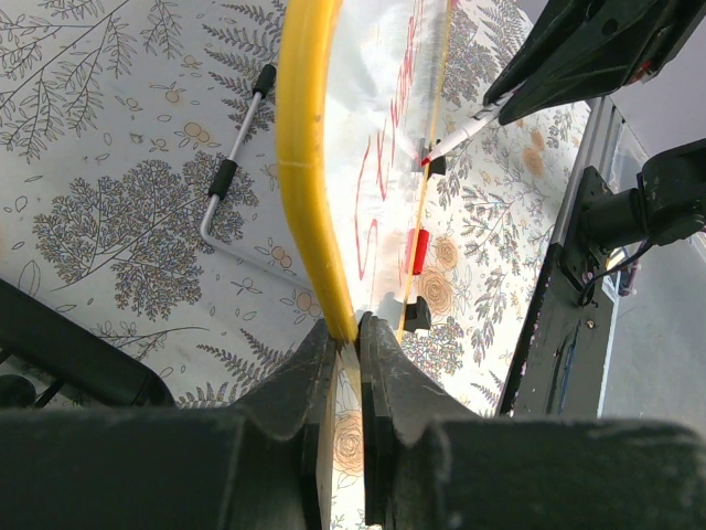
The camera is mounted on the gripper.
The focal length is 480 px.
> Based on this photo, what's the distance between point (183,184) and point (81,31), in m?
0.106 m
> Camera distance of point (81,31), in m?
0.282 m
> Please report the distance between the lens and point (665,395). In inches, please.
23.6 in
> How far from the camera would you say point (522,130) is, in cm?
56.5 cm
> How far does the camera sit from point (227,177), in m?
0.307 m
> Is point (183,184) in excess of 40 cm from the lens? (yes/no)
No
